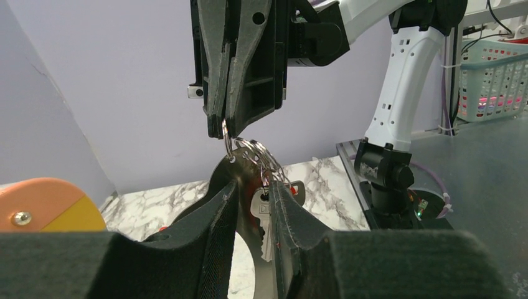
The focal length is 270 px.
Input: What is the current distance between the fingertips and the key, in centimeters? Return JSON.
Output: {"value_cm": 1.5}
